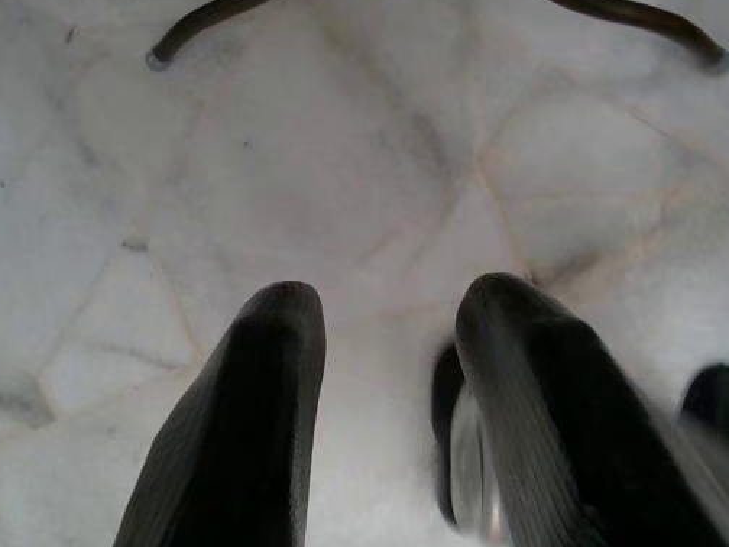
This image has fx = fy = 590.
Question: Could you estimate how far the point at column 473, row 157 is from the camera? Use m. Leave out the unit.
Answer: 0.647

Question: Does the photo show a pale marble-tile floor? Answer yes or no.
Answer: yes

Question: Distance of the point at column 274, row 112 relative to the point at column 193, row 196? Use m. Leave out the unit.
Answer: 0.134

